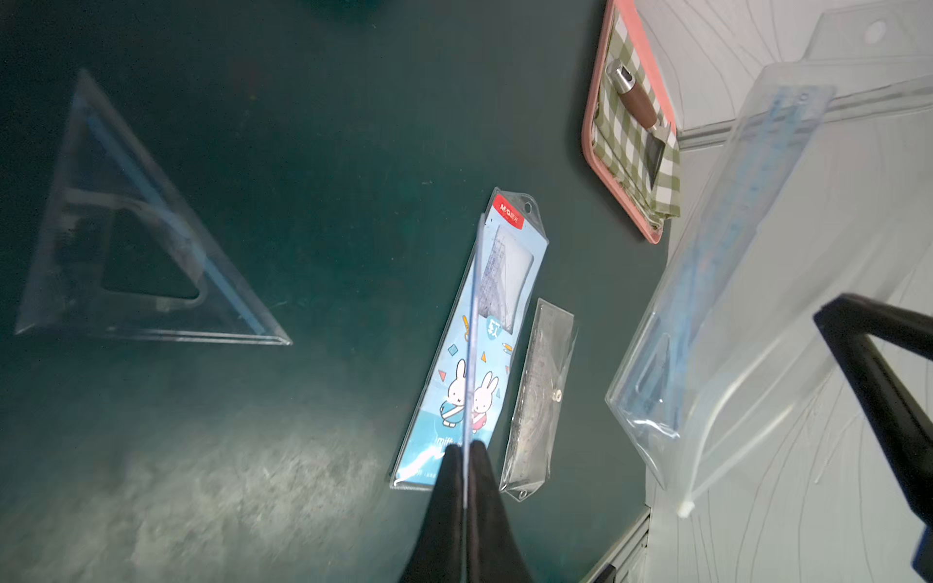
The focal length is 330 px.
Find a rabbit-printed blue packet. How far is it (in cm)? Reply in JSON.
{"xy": [513, 231], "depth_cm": 28.4}
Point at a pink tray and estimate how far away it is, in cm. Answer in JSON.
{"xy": [604, 37], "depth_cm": 37.0}
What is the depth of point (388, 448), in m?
0.214
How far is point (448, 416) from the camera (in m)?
0.241
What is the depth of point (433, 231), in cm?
22.9
